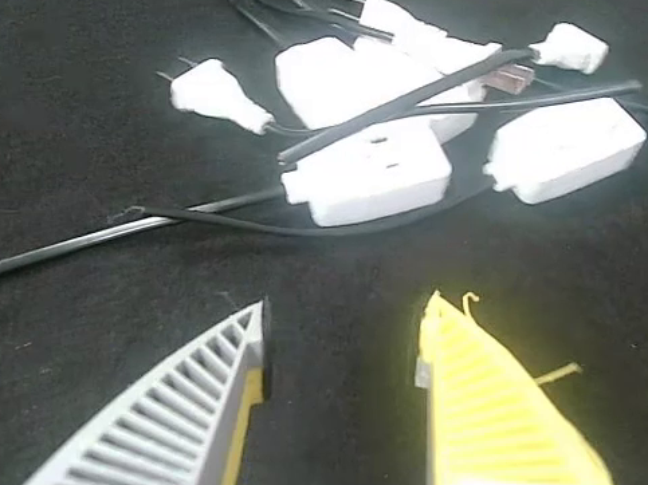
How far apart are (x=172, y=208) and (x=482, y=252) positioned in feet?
0.36

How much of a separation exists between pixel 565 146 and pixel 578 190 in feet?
0.07

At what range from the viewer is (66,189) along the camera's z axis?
0.22 metres

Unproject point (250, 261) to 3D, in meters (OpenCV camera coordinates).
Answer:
(-0.025, 0.007, 0.207)

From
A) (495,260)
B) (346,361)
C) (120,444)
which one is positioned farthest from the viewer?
(495,260)

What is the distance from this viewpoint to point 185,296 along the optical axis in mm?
199

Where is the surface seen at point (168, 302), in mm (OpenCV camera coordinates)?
(-50, 19, 197)

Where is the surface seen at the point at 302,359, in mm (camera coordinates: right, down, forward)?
(-7, 36, 189)

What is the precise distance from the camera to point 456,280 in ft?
0.68

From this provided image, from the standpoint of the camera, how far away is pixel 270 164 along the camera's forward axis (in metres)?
0.23

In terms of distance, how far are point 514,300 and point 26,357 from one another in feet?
0.51

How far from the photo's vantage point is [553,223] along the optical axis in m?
0.22

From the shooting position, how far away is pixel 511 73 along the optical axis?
0.22 metres

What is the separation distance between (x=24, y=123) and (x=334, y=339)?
14.7 cm

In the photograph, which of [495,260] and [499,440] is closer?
[499,440]

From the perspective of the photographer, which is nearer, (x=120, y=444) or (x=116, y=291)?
(x=120, y=444)

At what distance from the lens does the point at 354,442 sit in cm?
17.7

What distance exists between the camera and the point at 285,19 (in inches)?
10.95

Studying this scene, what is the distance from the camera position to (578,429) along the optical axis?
18.3cm

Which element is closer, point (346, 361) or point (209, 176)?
point (346, 361)

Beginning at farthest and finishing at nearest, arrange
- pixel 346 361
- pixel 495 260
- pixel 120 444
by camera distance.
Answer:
pixel 495 260 > pixel 346 361 > pixel 120 444

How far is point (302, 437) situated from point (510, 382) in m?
0.09

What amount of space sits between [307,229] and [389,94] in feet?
0.20
